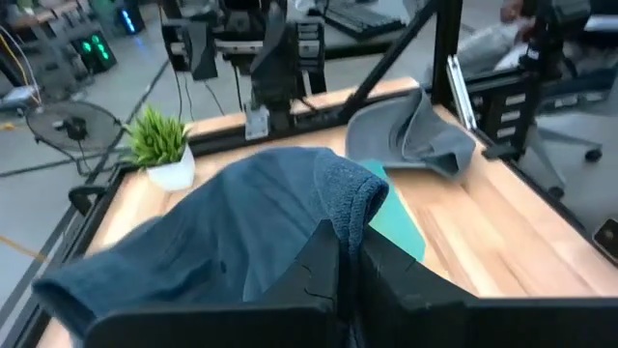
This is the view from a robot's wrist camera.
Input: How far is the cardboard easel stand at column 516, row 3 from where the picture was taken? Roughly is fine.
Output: I don't see the cardboard easel stand anywhere in the frame.
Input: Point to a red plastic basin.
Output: I can't tell, because I don't see any red plastic basin.
Input: Point to any fabric.
Output: column 343, row 204
